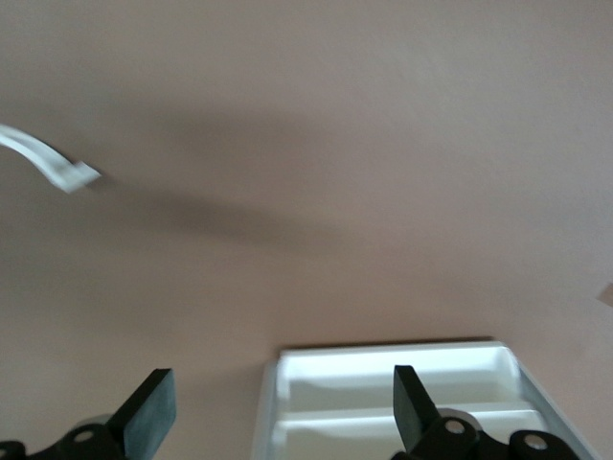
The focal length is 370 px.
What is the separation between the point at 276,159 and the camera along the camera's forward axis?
358 millimetres

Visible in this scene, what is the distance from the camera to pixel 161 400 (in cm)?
13.7

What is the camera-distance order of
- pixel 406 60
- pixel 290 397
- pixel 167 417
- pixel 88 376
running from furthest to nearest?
1. pixel 88 376
2. pixel 290 397
3. pixel 406 60
4. pixel 167 417

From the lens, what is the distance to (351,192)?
0.370 metres

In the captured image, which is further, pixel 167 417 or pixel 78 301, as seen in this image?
pixel 78 301

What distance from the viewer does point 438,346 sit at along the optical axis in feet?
1.359

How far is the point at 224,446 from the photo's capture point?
48.6cm

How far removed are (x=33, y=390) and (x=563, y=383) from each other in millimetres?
652

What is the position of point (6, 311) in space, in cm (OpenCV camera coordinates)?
(-34.1, 8.8, 41.4)

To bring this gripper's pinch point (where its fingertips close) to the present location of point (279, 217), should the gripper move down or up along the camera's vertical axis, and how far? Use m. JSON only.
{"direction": "up", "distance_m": 0.080}

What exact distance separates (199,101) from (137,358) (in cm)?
30.5

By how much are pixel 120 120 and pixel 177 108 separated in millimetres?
56

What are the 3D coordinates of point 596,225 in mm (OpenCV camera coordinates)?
(298, -9, 383)

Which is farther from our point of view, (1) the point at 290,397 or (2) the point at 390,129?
(1) the point at 290,397

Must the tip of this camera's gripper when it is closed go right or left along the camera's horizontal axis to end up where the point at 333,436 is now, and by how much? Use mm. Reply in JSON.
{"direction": "right", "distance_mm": 34}

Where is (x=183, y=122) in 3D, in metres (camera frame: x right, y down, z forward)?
(-0.118, -0.105, 0.346)

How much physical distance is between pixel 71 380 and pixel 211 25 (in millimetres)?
433

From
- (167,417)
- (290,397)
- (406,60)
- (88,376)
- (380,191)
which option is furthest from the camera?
(88,376)

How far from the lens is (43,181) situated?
1.196ft

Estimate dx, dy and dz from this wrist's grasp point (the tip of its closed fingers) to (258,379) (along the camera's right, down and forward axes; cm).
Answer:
(-5.2, 11.3, 28.5)

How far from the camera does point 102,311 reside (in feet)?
1.362

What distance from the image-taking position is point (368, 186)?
1.207 ft

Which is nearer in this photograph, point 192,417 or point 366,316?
point 366,316

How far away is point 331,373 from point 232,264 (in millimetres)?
169

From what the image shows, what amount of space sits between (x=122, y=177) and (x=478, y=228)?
0.363 meters

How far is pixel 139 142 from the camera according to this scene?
352 millimetres

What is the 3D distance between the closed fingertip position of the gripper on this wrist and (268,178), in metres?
0.234
